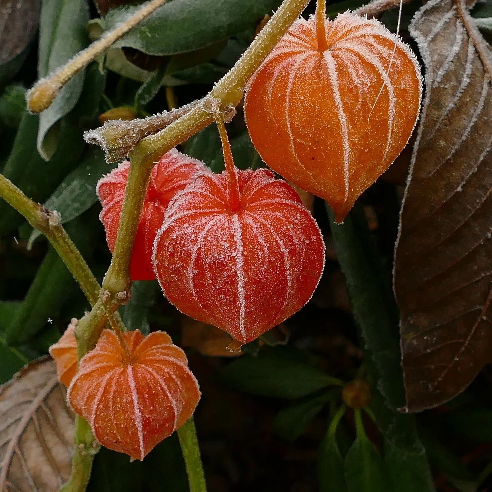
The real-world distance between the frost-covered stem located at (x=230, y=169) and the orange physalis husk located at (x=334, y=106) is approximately 3.1 cm.
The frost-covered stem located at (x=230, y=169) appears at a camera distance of 22.0 cm.
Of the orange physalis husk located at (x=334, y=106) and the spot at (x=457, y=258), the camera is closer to the orange physalis husk located at (x=334, y=106).
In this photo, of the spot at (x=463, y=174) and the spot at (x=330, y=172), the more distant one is the spot at (x=463, y=174).
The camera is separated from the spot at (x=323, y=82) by 21.2 cm.
